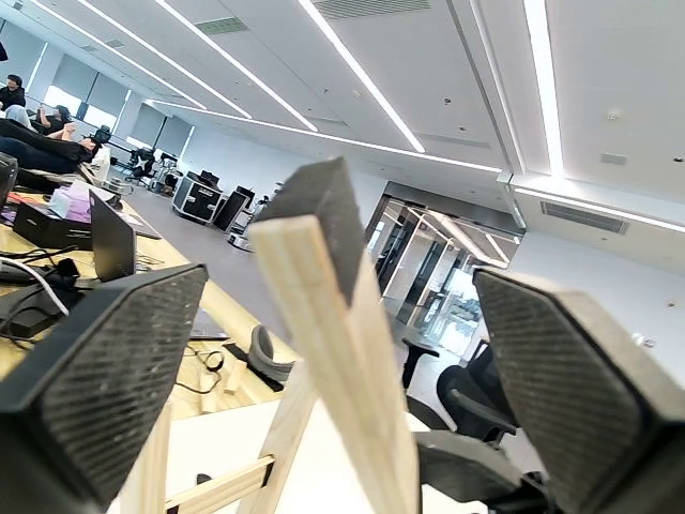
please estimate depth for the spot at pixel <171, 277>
I'd say 76 mm.
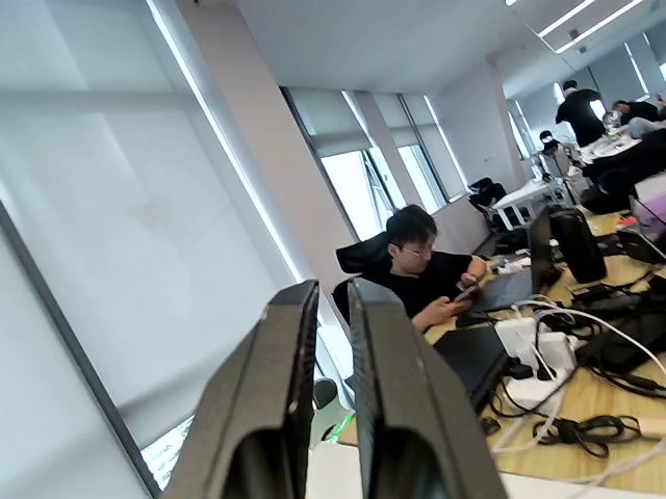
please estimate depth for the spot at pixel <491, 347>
I'd say 787 mm.
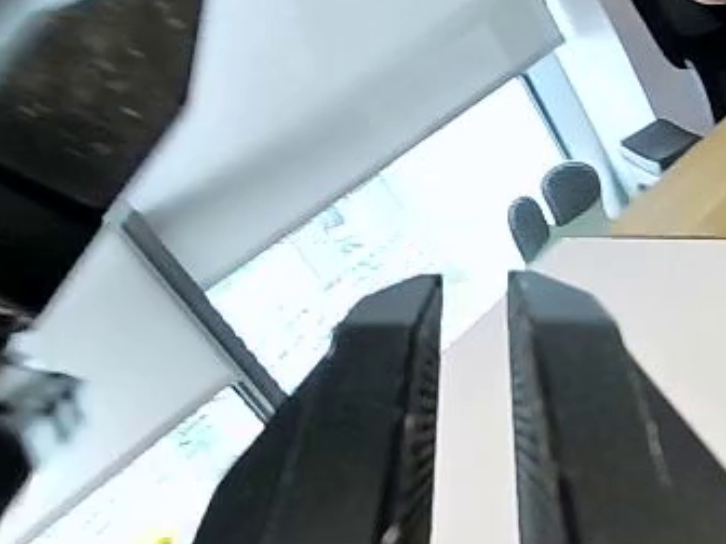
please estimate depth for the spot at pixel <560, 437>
I'd say 62 mm.
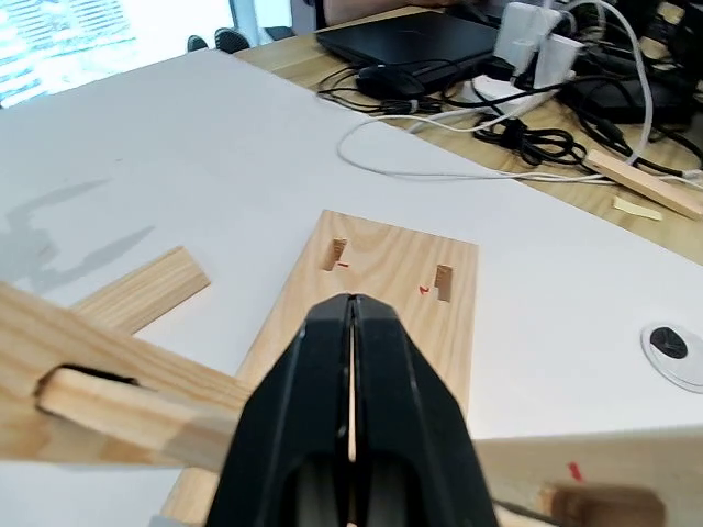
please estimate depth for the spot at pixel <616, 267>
I'd say 288 mm.
